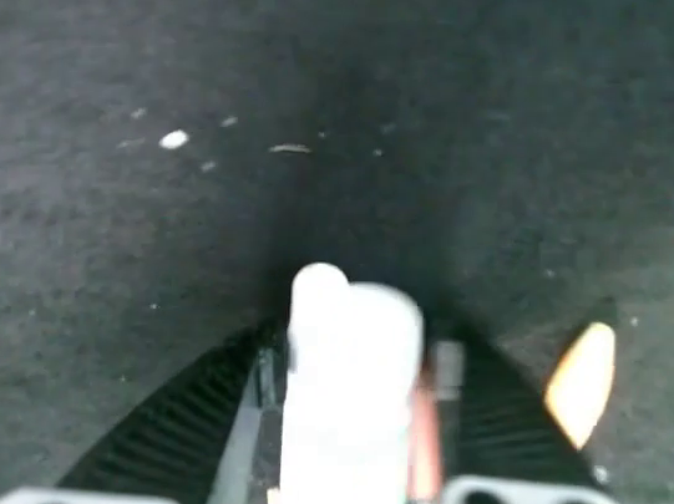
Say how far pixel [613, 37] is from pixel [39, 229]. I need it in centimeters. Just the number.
12.0

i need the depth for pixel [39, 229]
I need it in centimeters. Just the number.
12.3

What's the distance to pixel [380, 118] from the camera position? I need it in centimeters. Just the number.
10.7

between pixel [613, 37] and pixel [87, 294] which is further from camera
pixel [87, 294]

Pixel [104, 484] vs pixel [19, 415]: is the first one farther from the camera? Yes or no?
no

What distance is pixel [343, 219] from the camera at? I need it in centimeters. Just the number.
11.8

